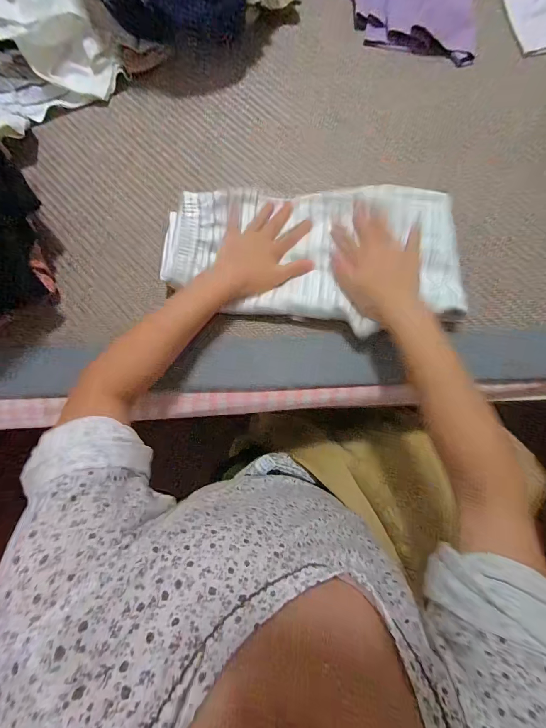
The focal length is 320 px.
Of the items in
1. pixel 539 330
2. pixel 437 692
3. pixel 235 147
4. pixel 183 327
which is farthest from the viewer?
pixel 235 147

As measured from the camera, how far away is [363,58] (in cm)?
43.8

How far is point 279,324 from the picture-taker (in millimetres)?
359

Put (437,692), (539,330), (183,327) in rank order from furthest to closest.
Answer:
(539,330) > (183,327) > (437,692)

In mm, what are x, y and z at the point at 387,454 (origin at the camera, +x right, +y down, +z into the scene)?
(151, 118, 418)

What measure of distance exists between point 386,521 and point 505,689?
0.751 ft

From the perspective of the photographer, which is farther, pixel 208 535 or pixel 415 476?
pixel 415 476

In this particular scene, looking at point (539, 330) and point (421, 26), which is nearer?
point (539, 330)

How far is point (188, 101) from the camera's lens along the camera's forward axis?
1.434 feet

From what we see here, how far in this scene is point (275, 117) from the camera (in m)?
0.425

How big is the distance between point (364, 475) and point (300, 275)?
27.3 cm

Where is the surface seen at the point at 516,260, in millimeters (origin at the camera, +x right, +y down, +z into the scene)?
(278, -118, 364)

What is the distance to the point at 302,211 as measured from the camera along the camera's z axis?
1.252 feet

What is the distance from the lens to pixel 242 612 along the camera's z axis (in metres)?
0.158

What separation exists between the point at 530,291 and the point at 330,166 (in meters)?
0.277

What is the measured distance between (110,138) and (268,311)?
33.4 centimetres

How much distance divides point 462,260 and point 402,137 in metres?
0.188

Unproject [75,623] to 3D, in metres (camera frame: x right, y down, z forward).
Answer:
(-0.083, 0.109, 0.133)

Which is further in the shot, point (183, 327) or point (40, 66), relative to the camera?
point (40, 66)

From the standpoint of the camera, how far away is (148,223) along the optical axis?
0.391 metres

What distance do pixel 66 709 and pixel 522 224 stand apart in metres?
0.539

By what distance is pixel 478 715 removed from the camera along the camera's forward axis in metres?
0.158

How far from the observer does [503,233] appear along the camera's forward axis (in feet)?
1.217
